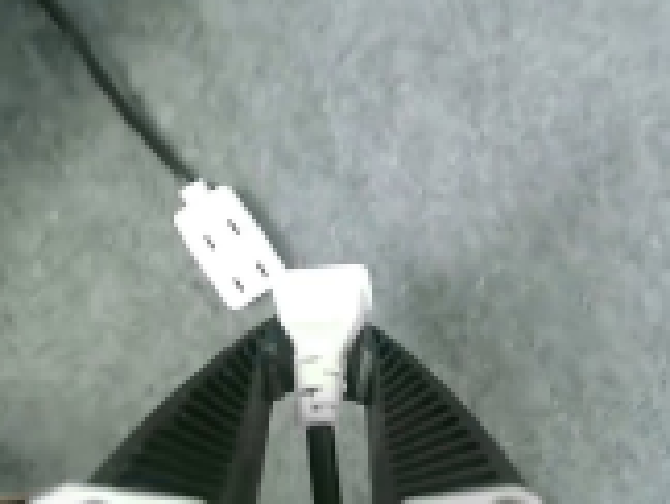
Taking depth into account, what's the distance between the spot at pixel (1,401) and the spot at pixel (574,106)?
12.1 inches
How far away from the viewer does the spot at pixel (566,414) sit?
11.2 inches
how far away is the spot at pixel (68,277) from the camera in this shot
8.9 inches
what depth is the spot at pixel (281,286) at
4.9 inches
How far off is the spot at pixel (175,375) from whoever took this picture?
9.4 inches
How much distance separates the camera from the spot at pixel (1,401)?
8.9 inches
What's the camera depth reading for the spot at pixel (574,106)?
10.5 inches
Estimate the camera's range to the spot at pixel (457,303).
10.4 inches
